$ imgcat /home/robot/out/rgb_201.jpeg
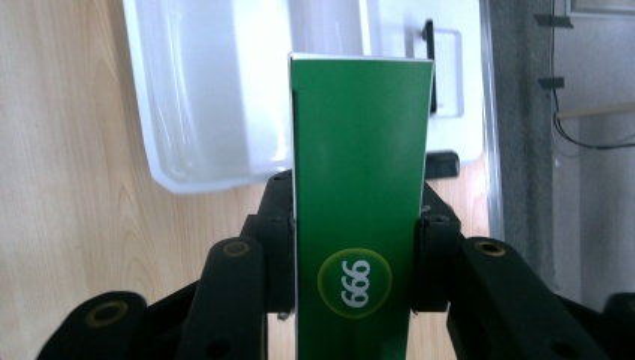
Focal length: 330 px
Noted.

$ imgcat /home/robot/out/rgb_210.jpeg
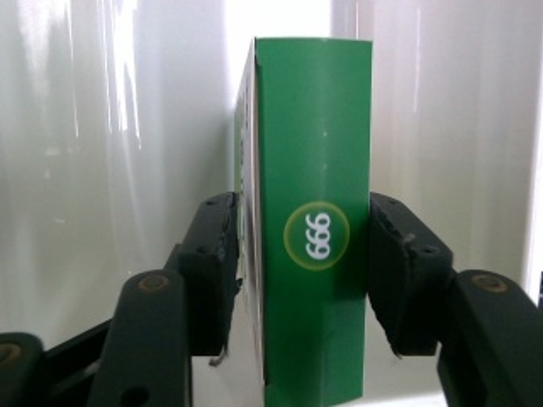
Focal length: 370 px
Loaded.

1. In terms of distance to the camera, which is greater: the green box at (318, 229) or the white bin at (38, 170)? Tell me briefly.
Looks like the white bin.
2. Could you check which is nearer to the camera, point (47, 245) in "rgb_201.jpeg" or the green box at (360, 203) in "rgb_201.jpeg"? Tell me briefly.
It looks like the green box at (360, 203) in "rgb_201.jpeg" is nearer.
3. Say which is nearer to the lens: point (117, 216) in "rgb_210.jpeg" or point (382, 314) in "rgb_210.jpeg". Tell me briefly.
That would be point (382, 314) in "rgb_210.jpeg".
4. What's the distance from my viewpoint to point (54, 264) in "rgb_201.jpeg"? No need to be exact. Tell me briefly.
Somewhere near 13 inches.
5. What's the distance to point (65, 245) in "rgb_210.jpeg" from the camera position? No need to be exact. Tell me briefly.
9 inches, roughly.
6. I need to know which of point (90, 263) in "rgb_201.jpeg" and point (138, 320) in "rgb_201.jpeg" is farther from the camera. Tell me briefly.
Point (90, 263) in "rgb_201.jpeg" lies farther out.
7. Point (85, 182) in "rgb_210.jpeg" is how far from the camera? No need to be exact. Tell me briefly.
That's 8 inches.
